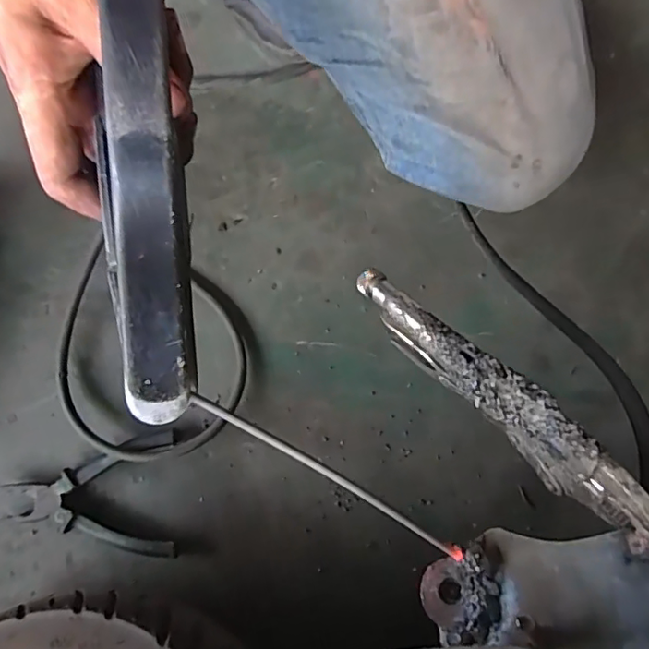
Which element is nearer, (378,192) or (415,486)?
(415,486)

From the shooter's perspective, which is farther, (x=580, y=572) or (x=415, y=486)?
(x=415, y=486)

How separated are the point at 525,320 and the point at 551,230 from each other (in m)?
0.105

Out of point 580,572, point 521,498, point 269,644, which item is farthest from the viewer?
point 521,498

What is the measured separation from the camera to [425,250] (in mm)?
604

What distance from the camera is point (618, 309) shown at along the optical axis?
1.878 feet

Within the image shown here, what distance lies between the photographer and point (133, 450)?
1.686 ft

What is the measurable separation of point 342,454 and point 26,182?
44.4 cm

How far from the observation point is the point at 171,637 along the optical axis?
0.372 meters

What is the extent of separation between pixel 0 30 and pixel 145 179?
9.1 centimetres

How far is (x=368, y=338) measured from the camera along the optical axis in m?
0.570

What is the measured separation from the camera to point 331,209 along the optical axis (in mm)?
600

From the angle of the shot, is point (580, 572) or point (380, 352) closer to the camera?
point (580, 572)

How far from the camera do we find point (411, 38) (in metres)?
0.361

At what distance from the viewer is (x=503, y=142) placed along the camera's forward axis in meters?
0.379

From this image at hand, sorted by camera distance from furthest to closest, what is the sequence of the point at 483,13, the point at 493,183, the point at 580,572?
1. the point at 493,183
2. the point at 483,13
3. the point at 580,572

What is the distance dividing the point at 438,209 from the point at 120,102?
440 millimetres

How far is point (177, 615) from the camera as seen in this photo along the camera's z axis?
1.292 ft

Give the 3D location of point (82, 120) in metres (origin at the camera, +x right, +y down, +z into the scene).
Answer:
(-0.114, -0.096, 0.265)

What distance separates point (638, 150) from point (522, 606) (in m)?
0.570

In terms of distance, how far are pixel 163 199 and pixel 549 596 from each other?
0.252m

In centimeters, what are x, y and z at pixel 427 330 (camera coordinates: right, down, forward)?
(6.0, 0.4, 31.8)

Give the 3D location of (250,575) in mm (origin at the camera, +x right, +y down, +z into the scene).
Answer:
(-68, 232, 499)
